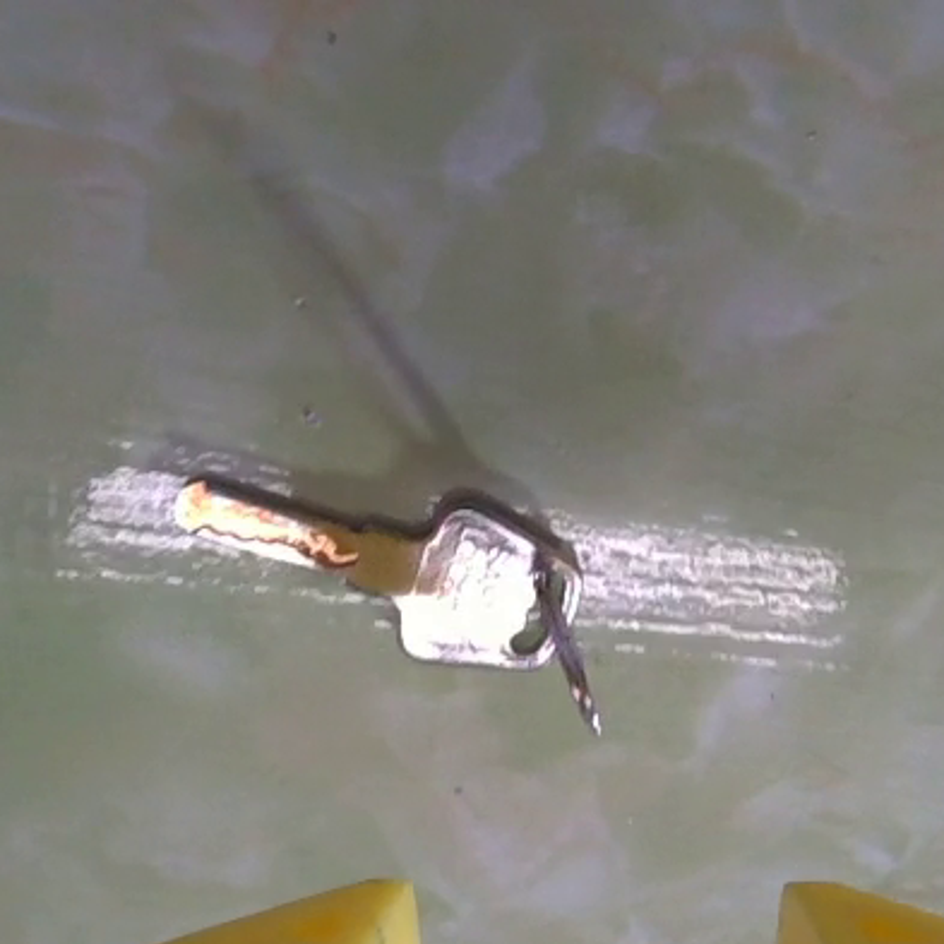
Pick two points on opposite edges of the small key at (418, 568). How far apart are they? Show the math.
Physical span ≈ 5.3 cm
Edge pixels: (201, 478), (569, 631)
Span in pixels = √((569 − 201)² + (631 − 478)²) = 399 px
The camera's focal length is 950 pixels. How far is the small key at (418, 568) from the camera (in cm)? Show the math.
Depth = focal length × physical span ÷ span in pixels = 950 × 5.3 ÷ 399 = 12.6 cm
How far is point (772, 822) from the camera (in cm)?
15.6
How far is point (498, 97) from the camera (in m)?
0.103
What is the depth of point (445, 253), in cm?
11.0
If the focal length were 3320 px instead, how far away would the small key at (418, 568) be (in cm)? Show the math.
Depth = focal length × physical span ÷ span in pixels = 3320 × 5.3 ÷ 399 = 44.1 cm
